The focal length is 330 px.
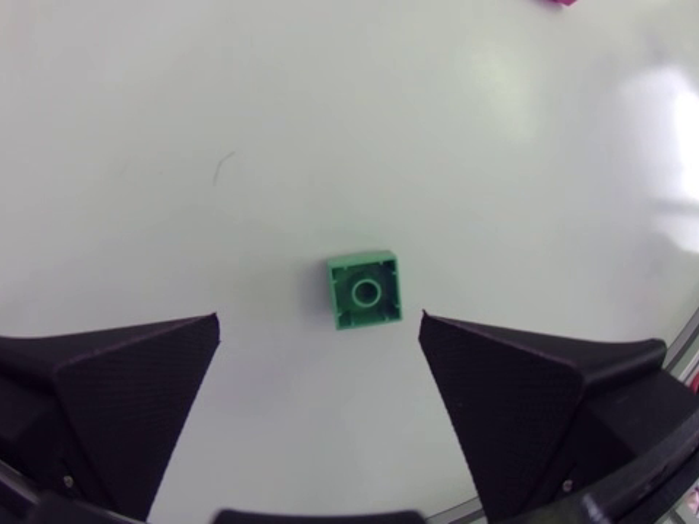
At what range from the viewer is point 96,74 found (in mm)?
135

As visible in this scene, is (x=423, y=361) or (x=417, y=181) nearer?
(x=417, y=181)

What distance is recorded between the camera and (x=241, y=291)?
16.8 cm

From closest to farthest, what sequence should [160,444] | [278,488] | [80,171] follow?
[160,444] → [80,171] → [278,488]

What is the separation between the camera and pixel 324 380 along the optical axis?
18.2 cm

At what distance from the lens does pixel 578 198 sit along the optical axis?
6.71 inches

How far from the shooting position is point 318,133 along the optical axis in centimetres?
15.4

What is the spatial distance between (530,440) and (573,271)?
16.8 centimetres

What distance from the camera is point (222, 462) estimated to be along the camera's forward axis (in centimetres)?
19.3

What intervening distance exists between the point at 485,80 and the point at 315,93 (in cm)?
9.6

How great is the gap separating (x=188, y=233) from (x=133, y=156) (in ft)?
0.187

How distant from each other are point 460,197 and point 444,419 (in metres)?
0.140

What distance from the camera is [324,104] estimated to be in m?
0.151

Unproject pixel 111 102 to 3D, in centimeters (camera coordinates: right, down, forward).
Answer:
(-13.9, -9.3, 14.0)

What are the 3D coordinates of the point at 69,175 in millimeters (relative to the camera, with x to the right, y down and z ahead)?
(-175, -52, 147)

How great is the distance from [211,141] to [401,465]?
9.36 inches

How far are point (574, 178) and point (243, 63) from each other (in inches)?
8.08

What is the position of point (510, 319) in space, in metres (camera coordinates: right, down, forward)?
(0.098, 0.036, 0.182)

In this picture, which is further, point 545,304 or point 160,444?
point 545,304

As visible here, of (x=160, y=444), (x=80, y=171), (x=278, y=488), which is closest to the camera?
(x=160, y=444)

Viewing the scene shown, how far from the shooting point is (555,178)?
0.167 m

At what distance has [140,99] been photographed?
14.2 cm

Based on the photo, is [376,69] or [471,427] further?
[376,69]
